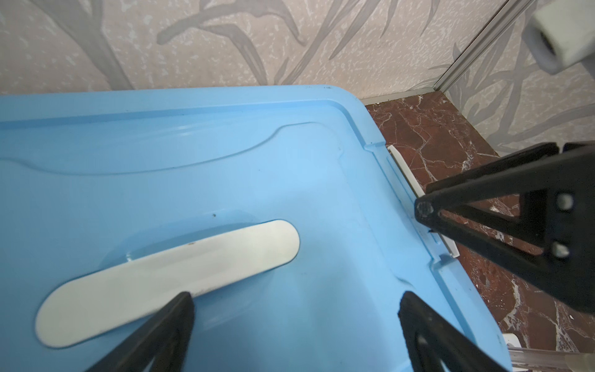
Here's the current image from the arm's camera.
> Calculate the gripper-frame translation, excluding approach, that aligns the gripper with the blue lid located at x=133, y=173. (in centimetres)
9.2 to the left; 4.0 up
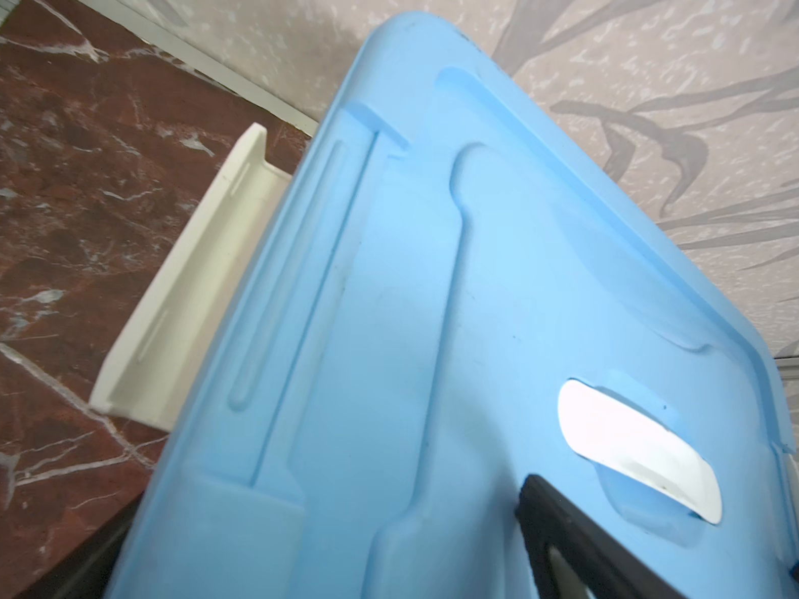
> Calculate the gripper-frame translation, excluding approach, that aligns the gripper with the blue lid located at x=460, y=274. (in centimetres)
3.8 to the right; 4.4 up
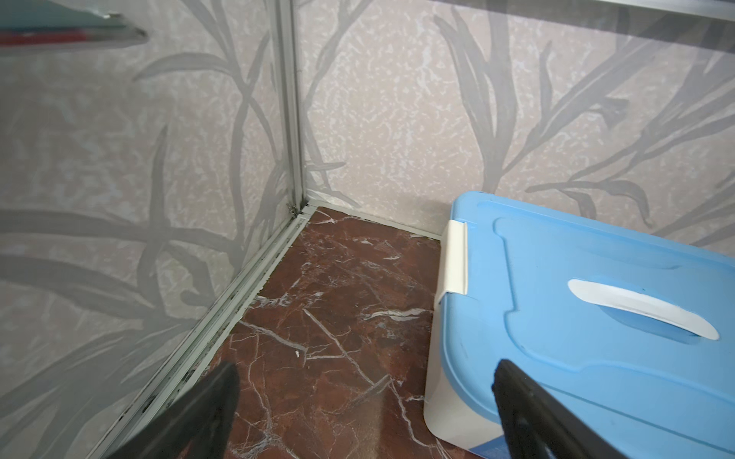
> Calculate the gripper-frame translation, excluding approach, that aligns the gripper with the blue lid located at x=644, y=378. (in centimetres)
19.8 to the right; 8.2 down
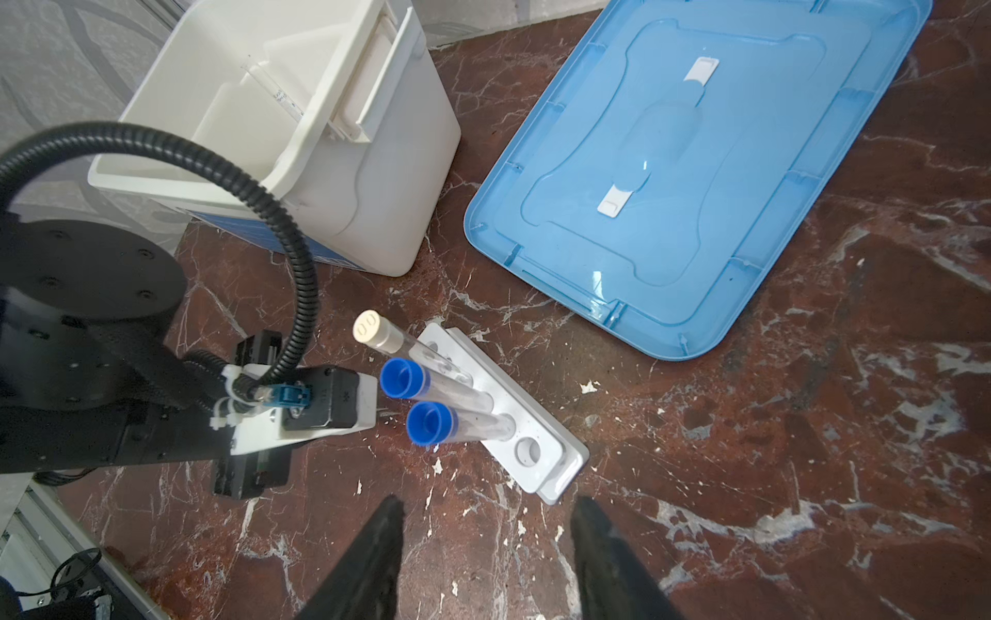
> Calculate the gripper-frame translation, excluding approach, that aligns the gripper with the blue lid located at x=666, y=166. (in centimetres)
16.2 to the right; 5.7 up
